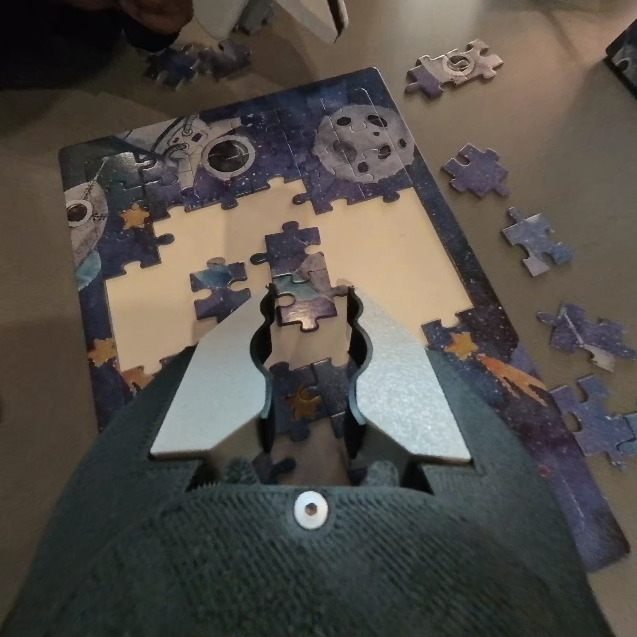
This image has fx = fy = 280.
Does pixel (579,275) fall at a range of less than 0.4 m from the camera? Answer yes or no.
yes
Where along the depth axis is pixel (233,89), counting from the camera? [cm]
18.9 cm
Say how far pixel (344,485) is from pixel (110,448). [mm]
104 mm
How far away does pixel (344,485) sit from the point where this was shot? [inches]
5.3 in
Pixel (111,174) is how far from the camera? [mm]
172 mm
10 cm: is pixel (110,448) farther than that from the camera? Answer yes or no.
no
